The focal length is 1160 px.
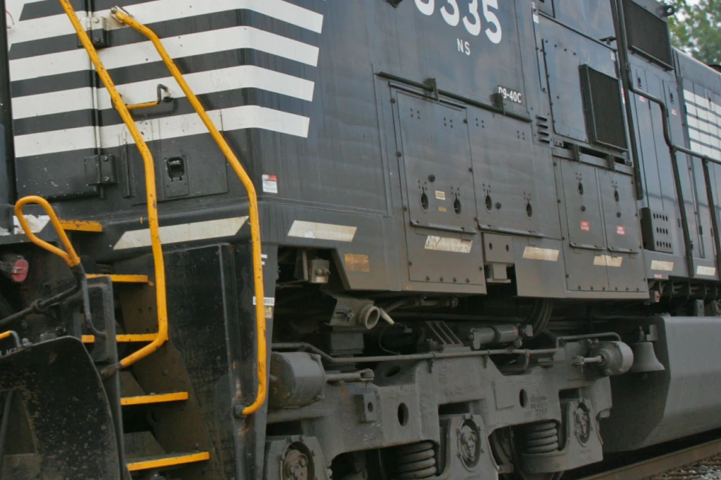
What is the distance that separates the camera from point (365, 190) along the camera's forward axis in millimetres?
5005

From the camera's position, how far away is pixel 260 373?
4.04 metres

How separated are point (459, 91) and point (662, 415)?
3.11 m

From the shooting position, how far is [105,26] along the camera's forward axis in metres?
4.46

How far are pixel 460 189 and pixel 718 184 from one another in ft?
18.4

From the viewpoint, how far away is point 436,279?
212 inches

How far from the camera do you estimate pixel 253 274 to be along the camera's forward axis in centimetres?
410

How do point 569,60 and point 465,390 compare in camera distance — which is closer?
point 465,390

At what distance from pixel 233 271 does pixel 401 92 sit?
1.63 metres

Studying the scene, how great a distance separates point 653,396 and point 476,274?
2.72 metres

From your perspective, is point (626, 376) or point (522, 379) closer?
point (522, 379)

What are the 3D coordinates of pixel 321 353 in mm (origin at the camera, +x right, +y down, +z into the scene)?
(-164, 461, 4753)

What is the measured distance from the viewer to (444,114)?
576 centimetres

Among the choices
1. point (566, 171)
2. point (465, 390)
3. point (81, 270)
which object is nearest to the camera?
point (81, 270)

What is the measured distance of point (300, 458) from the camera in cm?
451

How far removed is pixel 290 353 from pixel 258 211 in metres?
0.71

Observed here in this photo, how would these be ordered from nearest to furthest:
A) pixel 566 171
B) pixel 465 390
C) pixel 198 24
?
pixel 198 24, pixel 465 390, pixel 566 171

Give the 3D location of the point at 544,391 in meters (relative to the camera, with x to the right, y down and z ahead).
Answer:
(1.00, 0.84, 6.63)

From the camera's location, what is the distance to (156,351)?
4.13 m

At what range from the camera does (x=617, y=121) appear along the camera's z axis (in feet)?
27.0

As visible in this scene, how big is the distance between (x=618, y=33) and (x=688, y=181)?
1644 mm

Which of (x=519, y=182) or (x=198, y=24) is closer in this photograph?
(x=198, y=24)

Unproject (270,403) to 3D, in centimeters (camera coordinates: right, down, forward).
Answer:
(-34, 61, 432)
